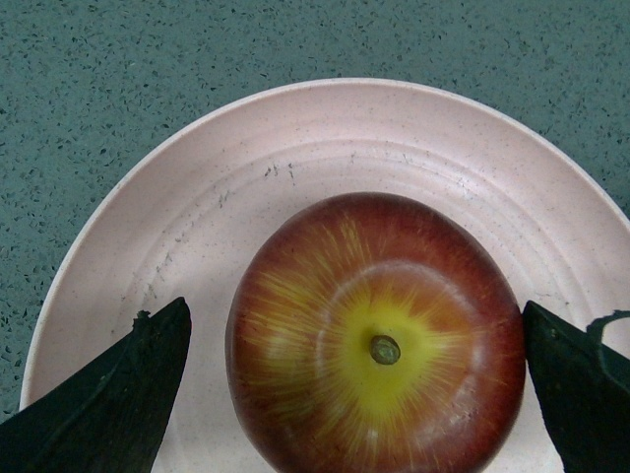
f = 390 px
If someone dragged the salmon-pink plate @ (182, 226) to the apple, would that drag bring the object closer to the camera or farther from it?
closer

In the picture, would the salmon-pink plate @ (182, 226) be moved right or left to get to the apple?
right

